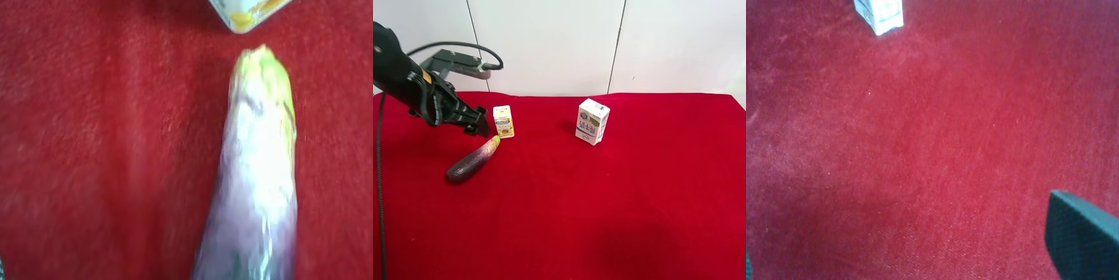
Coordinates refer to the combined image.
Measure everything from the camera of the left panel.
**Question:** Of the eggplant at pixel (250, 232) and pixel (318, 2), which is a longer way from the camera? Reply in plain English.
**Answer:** Between pixel (318, 2) and the eggplant at pixel (250, 232), the one that lies farther from the camera is pixel (318, 2).

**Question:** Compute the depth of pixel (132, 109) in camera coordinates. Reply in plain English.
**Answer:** The range from the camera to pixel (132, 109) is 24.3 cm.

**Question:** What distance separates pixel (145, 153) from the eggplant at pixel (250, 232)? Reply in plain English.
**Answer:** Going straight from pixel (145, 153) to the eggplant at pixel (250, 232) covers 6.5 cm.

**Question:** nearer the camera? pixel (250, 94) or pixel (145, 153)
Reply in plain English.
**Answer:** Between pixel (250, 94) and pixel (145, 153), the one more in the foreground is pixel (250, 94).

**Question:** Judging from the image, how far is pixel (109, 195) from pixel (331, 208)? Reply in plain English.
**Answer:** As the crow flies, pixel (109, 195) to pixel (331, 208) is 9.6 cm.

